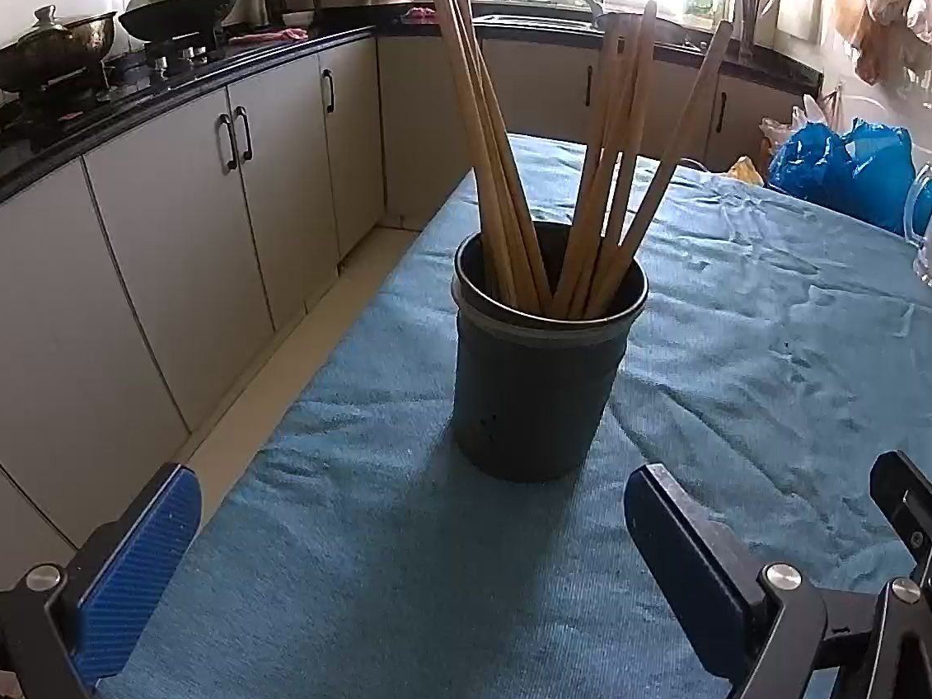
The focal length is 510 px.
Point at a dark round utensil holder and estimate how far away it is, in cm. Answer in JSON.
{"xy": [535, 382], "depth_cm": 19.1}
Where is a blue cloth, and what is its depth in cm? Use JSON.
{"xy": [388, 630], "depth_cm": 17.4}
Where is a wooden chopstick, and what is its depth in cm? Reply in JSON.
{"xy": [649, 199], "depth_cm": 19.4}
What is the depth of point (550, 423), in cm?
20.6
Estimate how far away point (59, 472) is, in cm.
71.4
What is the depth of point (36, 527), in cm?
66.1
